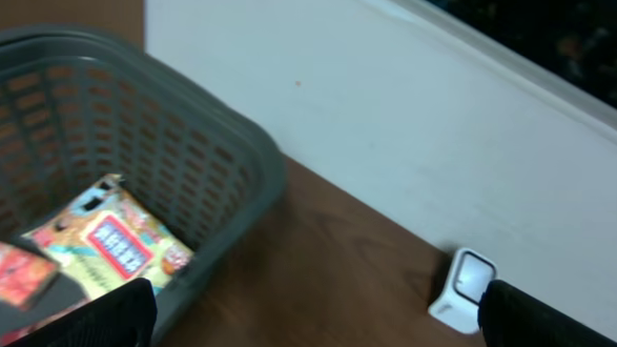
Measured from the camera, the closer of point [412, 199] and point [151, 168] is point [151, 168].
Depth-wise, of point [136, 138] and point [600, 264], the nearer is point [136, 138].
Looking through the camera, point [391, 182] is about 663 mm away.
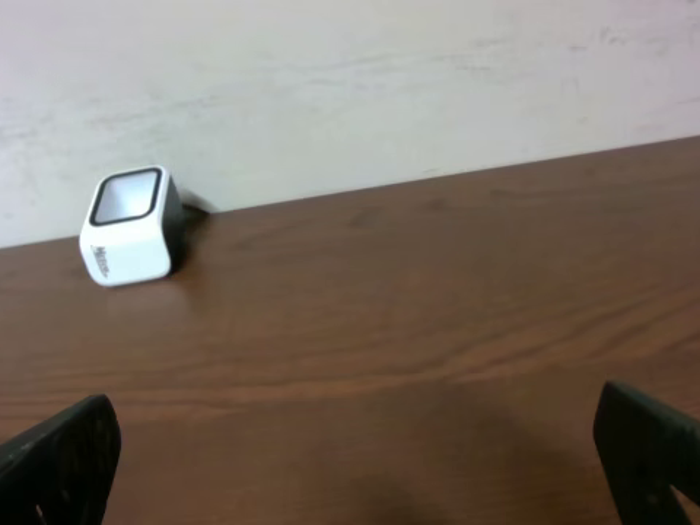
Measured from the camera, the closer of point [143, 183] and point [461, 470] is point [461, 470].
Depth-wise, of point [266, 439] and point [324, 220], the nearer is point [266, 439].
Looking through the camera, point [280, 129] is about 560 mm away.
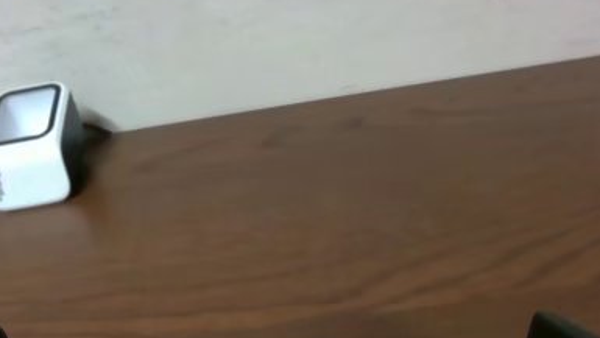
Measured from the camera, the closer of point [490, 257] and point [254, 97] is point [490, 257].
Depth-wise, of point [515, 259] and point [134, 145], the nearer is point [515, 259].
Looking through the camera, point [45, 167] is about 452 mm away.
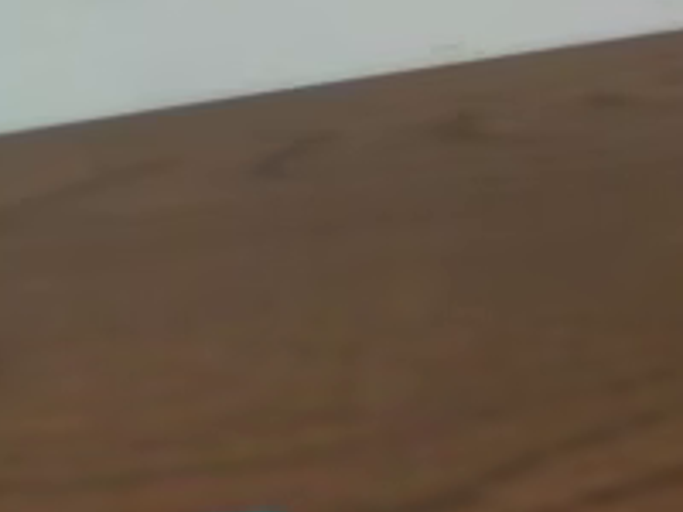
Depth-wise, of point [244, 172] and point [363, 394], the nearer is point [363, 394].
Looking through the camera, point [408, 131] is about 545 mm away.
